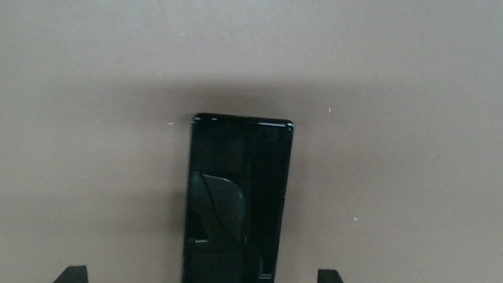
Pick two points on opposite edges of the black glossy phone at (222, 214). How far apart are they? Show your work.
Physical size ≈ 6.8 cm
Edges: (186, 211), (281, 219)
Apparent size = √((281 - 186)² + (219 - 211)²) = 95 px
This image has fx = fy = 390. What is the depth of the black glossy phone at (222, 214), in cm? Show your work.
Distance from the camera = focal length × physical size / apparent size = 390 × 6.8 / 95 = 27.9 cm
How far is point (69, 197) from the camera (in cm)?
28.5
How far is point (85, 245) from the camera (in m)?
0.29
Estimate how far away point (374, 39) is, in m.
0.26
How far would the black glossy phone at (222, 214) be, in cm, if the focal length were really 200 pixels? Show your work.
Distance from the camera = focal length × physical size / apparent size = 200 × 6.8 / 95 = 14.3 cm
